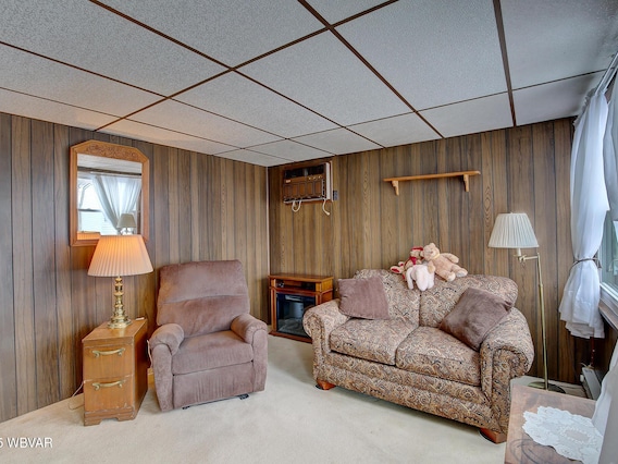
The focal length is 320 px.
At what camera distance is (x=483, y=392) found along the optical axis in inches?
82.0

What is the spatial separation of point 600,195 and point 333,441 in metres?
2.37

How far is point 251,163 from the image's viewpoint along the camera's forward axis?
14.3 ft

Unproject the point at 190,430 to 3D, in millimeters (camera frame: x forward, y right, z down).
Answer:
(2246, -826, 1390)

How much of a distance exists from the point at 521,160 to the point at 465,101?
105cm

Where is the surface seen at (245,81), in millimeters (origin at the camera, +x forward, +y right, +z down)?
(1938, -385, -911)

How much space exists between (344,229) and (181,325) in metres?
2.12

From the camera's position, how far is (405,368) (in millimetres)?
2360

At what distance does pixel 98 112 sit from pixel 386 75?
2.11 meters

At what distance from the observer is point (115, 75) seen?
1830 mm

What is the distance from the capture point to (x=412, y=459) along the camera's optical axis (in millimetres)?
1923

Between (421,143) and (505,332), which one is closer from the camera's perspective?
(505,332)

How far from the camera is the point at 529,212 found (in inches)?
113

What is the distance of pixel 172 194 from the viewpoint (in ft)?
11.4

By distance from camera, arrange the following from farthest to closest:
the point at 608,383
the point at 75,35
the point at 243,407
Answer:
the point at 243,407 > the point at 75,35 > the point at 608,383

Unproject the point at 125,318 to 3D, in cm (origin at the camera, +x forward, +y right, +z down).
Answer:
(273, -156, 74)

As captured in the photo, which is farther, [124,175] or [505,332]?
[124,175]

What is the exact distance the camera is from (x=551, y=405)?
59.4 inches

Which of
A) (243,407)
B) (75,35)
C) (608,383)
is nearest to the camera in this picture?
(608,383)

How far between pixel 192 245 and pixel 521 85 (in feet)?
11.0

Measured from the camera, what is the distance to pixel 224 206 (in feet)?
13.2

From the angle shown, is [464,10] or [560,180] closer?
[464,10]

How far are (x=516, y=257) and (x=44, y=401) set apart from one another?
421 centimetres
